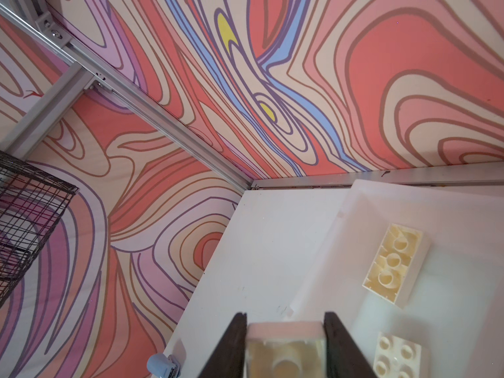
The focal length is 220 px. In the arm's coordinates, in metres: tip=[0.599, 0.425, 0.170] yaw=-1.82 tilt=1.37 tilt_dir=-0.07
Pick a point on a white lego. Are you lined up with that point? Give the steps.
White lego: pixel (285, 356)
Going straight down, the gripper lands at: (284, 324)
Error right in the picture ~ 0.005 m
Error up in the picture ~ -0.013 m
Picture right, in the arm's axes = (cos(yaw), sin(yaw)) = (cos(-1.82), sin(-1.82)) = (-0.247, -0.969)
Picture up, in the arm's axes = (-sin(yaw), cos(yaw)) = (0.969, -0.247)
Move = error right * picture right + error up * picture up = 0.005 * (-0.247, -0.969) + (-0.013) * (0.969, -0.247) = (-0.014, -0.002) m
Target = tip + move = (0.599, 0.425) + (-0.014, -0.002) = (0.585, 0.423) m
Distance to move = sqrt((-0.014)**2 + (-0.002)**2) = 0.014 m
Lined up (within 0.02 m)? 0.014 < 0.02, so yes
